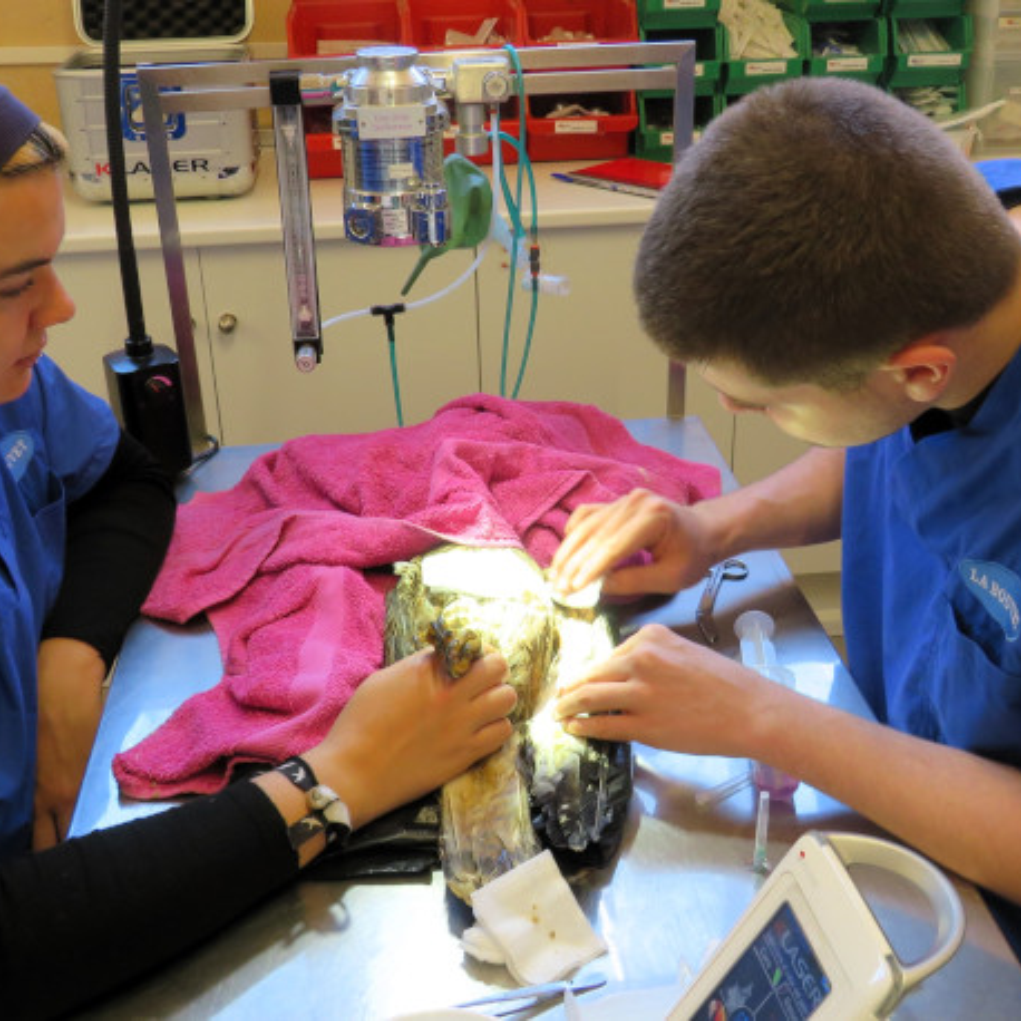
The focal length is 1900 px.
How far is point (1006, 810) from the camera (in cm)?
150.4
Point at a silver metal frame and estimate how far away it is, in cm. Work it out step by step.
Position in the image: (253, 94)
Edge pixels: (154, 188), (694, 72)
Apparent size = √((694 - 154)² + (188 - 72)²) = 552 px
Physical size ≈ 57.7 cm
Depth = focal length × physical size / apparent size = 1900 × 57.7 / 552 = 198.6 cm
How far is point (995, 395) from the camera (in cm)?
156.2
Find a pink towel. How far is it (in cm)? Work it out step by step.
Position in the image: (333, 551)
Edge pixels: (114, 761), (596, 409)
Apparent size = √((596 - 114)² + (761 - 409)²) = 597 px
Physical size ≈ 59.1 cm
Depth = focal length × physical size / apparent size = 1900 × 59.1 / 597 = 188.1 cm
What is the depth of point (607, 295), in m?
2.90
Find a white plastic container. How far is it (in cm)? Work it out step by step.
Position in the image: (190, 134)
Edge pixels: (59, 103), (255, 161)
Apparent size = √((255 - 59)² + (161 - 103)²) = 204 px
Physical size ≈ 30.9 cm
Depth = focal length × physical size / apparent size = 1900 × 30.9 / 204 = 287.8 cm
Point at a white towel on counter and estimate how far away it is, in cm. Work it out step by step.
Position in the image: (531, 924)
Edge pixels: (473, 892), (596, 957)
Apparent size = √((596 - 473)² + (957 - 892)²) = 139 px
Physical size ≈ 10.8 cm
Depth = focal length × physical size / apparent size = 1900 × 10.8 / 139 = 147.6 cm
